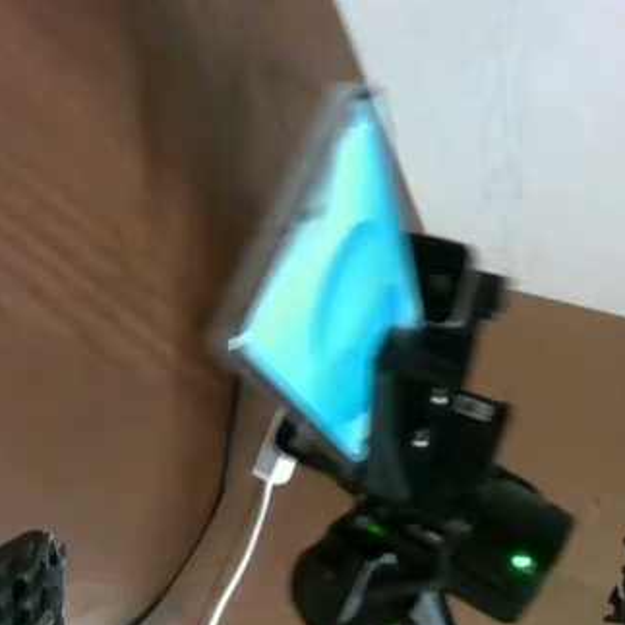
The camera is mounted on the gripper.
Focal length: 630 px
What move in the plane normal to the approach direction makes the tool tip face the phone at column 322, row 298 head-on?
left: 0.4 cm; up: 1.4 cm
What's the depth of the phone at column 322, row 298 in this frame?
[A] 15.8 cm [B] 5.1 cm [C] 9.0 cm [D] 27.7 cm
[A] 15.8 cm
